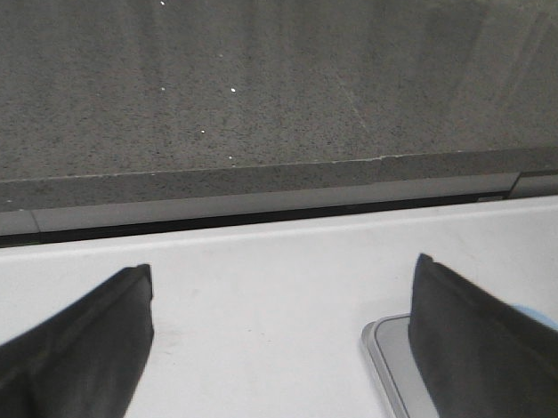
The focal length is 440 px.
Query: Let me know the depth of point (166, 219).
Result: Its depth is about 506 millimetres.
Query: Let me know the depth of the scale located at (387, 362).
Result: Its depth is about 383 millimetres.
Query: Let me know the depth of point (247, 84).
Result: Its depth is about 567 millimetres.
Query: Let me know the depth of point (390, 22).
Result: Its depth is about 753 millimetres.
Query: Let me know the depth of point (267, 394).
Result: Its depth is about 390 millimetres.
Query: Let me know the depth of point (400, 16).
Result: Its depth is about 777 millimetres.
